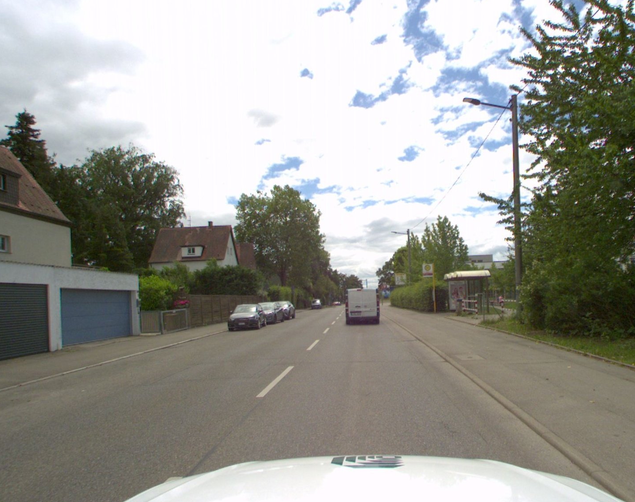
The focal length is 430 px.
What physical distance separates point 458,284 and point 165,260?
4006 centimetres

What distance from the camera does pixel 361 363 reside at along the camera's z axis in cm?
936

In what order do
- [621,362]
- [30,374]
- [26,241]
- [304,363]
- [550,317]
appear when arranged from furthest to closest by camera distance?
[26,241]
[550,317]
[30,374]
[304,363]
[621,362]

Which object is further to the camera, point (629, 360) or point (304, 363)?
point (304, 363)

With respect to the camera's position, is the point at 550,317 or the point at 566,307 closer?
the point at 566,307

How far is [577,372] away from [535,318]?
23.1ft

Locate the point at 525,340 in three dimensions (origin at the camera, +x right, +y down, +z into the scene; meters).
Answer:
(6.07, 2.55, 11.73)

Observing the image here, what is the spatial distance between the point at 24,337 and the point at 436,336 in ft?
44.8

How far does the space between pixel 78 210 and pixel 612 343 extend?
48.4 metres

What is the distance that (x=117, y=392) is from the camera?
7984 mm

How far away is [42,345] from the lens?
15592 millimetres

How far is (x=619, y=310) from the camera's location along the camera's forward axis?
10467mm

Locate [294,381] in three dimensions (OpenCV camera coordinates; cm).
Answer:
(-39, 235, 769)

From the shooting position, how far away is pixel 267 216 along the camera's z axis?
267 ft

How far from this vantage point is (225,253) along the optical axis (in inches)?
2283

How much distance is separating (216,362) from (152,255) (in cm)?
5005

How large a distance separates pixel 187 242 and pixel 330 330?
4375 centimetres

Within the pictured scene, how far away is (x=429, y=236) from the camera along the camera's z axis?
144 feet

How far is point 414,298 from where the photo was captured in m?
38.0

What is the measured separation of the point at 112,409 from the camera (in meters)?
6.61

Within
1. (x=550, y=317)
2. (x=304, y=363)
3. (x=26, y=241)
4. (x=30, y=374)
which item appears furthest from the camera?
(x=26, y=241)

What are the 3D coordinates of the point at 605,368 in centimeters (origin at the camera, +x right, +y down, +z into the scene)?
(531, 212, 724)
